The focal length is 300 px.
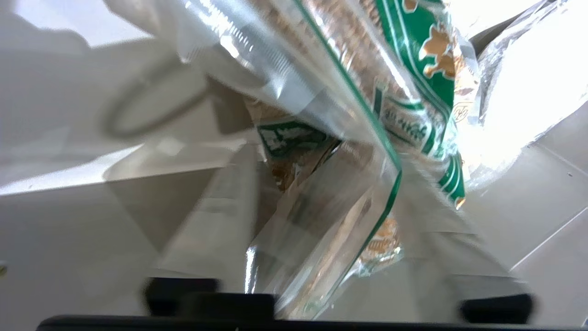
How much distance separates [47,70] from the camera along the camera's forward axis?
0.124 meters

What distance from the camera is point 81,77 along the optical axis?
13.3 centimetres
